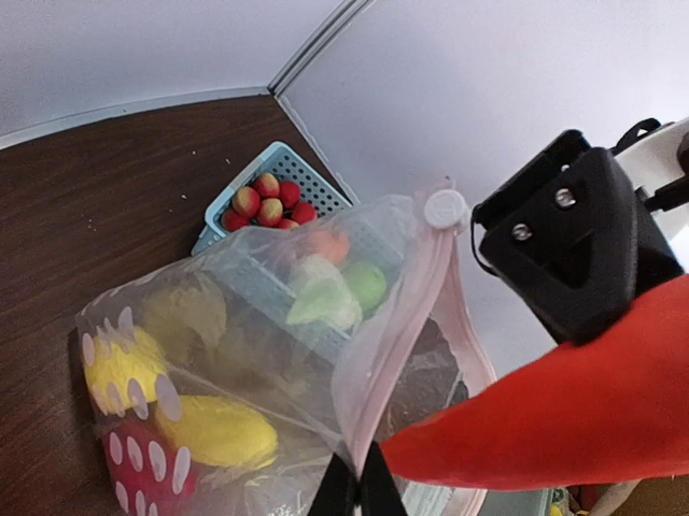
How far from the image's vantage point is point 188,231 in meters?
0.432

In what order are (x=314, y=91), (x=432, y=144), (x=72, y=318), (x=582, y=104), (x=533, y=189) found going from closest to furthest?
1. (x=533, y=189)
2. (x=72, y=318)
3. (x=582, y=104)
4. (x=432, y=144)
5. (x=314, y=91)

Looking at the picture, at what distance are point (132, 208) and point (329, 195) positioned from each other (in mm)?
286

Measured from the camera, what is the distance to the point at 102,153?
0.378 metres

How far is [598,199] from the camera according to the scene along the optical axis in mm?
91

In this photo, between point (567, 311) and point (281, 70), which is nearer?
point (567, 311)

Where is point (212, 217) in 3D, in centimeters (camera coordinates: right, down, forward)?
(-15.1, -5.5, 36.7)

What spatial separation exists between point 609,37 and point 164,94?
0.752 meters

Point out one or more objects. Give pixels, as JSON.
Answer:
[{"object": "zipper", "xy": [401, 323]}]

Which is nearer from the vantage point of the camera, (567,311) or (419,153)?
(567,311)

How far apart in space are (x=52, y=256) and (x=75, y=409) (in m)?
0.161

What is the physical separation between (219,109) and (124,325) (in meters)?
0.448

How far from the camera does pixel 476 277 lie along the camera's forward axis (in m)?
0.725

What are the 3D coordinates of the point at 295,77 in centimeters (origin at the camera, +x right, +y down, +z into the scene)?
(-12.5, -41.1, 69.7)

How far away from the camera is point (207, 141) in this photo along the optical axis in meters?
0.514

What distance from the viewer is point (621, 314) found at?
0.213 feet

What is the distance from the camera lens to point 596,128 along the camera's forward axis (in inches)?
19.55

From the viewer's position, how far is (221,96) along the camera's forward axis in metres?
0.585
